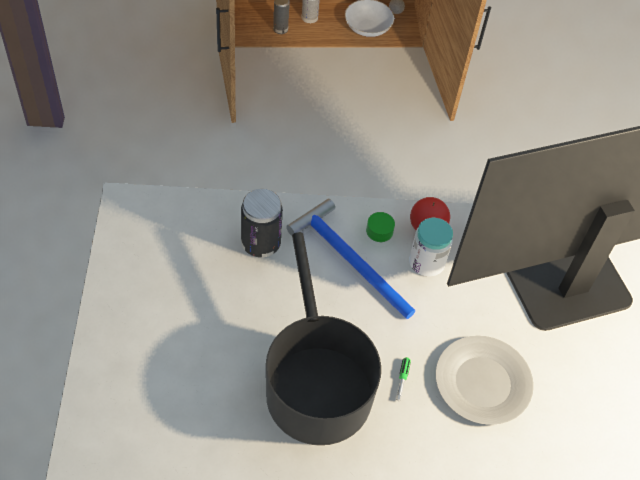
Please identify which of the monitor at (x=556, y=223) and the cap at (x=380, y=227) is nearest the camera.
The monitor.
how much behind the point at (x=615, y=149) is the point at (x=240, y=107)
~159 cm.
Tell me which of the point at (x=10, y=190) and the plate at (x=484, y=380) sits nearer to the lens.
The plate at (x=484, y=380).
